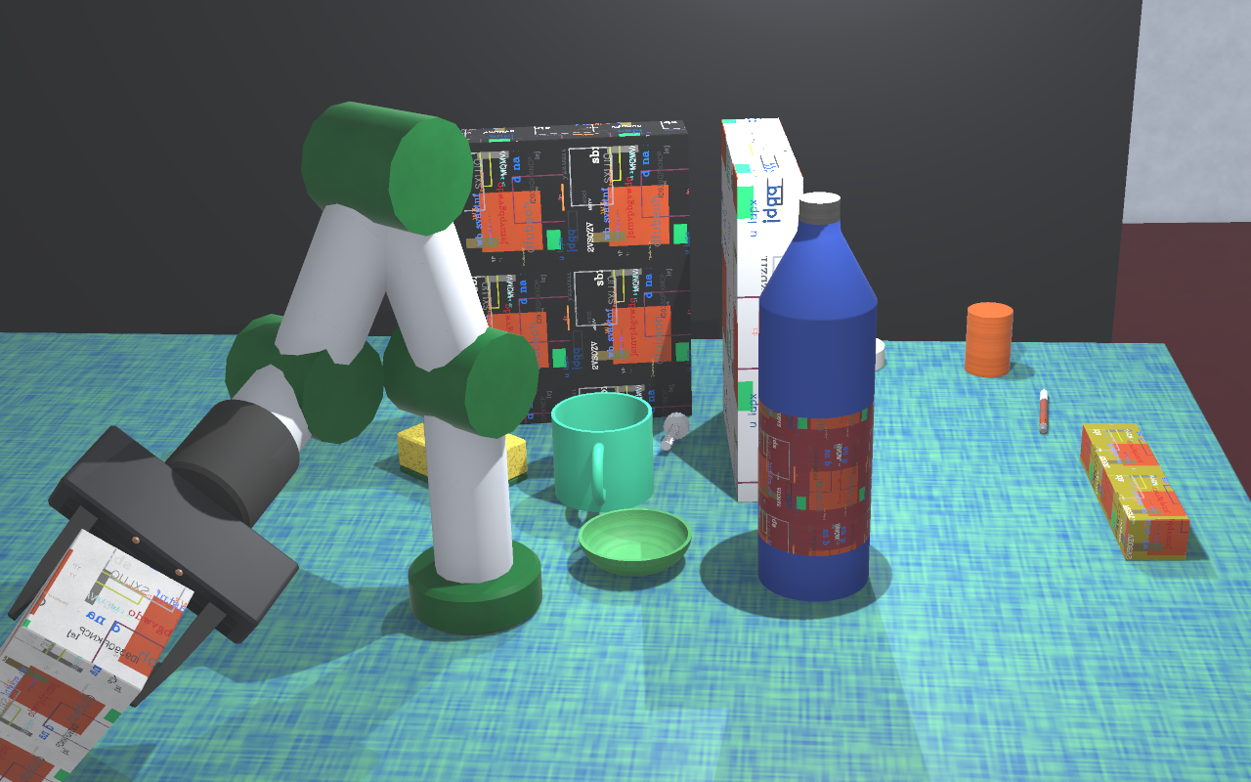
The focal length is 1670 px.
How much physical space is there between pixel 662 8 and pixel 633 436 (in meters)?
0.781

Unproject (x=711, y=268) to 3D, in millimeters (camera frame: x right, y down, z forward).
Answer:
(111, -158, 2144)

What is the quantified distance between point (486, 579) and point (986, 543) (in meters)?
0.417

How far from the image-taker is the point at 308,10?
6.777 ft

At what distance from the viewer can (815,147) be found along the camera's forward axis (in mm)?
2069

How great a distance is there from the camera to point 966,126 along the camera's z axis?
6.696ft

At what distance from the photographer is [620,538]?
138.2 centimetres

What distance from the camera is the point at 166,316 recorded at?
224.7cm

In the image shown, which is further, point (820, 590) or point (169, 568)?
point (820, 590)

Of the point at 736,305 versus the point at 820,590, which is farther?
the point at 736,305

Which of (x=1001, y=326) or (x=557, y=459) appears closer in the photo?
(x=557, y=459)

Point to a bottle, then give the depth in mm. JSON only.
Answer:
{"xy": [816, 412], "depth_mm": 1230}

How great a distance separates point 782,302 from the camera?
3.985 ft

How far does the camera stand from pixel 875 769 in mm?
1090

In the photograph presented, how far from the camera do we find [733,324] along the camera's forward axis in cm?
144.1

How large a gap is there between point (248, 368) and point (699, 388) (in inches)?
23.82

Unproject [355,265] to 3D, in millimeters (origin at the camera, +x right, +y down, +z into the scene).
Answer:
(-183, -85, 1132)

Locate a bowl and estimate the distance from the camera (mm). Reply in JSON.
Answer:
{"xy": [635, 541], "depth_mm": 1381}

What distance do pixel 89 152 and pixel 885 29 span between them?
40.56 inches
